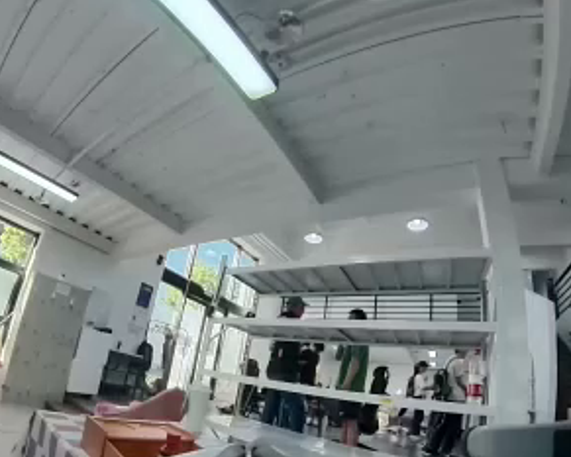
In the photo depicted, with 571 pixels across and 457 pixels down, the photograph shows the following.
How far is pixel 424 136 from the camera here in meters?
2.349

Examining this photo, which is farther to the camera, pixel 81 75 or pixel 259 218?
pixel 259 218

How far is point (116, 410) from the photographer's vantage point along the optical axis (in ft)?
5.478

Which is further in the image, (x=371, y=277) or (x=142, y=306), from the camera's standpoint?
(x=142, y=306)

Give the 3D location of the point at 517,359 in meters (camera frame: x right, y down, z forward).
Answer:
(1.447, 0.708, 1.482)

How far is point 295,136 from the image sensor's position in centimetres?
254.4

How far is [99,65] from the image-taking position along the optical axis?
1.949 m

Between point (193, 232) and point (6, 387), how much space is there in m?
3.289

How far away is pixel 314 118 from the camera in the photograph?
93.11 inches

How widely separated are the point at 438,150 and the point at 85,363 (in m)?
5.102

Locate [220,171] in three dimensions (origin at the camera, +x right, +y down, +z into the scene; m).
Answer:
(-0.645, -0.593, 3.032)

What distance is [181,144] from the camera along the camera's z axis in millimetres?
2719

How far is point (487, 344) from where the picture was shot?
166.4 cm

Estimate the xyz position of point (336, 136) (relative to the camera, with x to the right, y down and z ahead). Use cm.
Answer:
(42.0, -76.2, 249.6)

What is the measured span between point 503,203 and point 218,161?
97.73 inches

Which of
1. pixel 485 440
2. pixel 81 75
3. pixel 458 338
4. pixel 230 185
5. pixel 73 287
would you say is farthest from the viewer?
pixel 73 287

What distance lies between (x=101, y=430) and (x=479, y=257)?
79.37 inches

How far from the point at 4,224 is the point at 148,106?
3342mm

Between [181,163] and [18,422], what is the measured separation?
3.302m

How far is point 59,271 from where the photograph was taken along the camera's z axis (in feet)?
12.703

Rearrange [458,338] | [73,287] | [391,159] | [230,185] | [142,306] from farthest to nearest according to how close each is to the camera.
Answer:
[142,306]
[73,287]
[230,185]
[391,159]
[458,338]

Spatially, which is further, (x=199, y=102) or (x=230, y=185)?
(x=230, y=185)

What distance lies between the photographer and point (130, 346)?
182.25 inches
